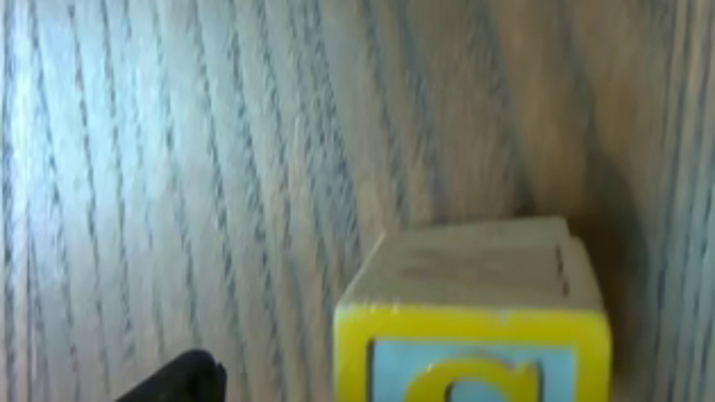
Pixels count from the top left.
The range from the camera to point column 139, row 371 is 15.8 centimeters.
The camera's distance to point column 66, row 35 comes out to 14.6 centimeters.
Measured from the camera, point column 180, row 42 is 14.2 centimeters away.
Taking point column 362, row 394 as the reference, point column 53, row 235 is farther away by 7.1 centimeters.
